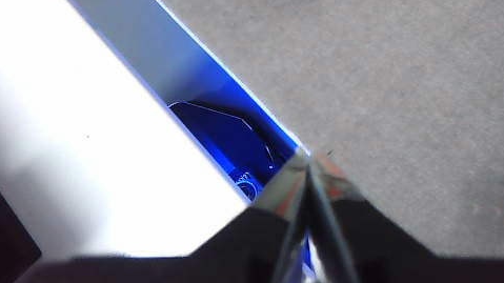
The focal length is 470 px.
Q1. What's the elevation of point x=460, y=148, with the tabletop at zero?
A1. 0 millimetres

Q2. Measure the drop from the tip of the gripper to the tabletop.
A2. 193 millimetres

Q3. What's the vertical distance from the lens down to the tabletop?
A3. 328 millimetres

